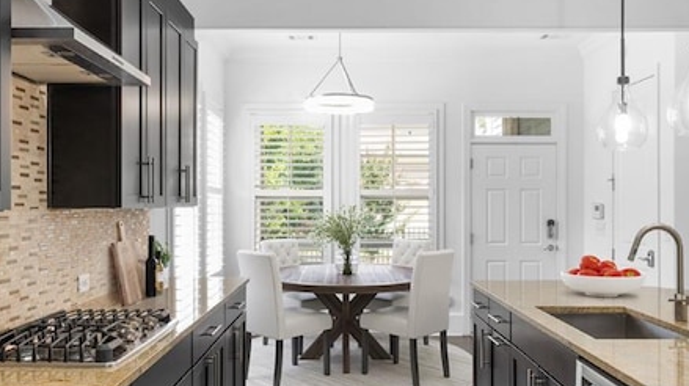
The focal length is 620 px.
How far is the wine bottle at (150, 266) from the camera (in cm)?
319.7
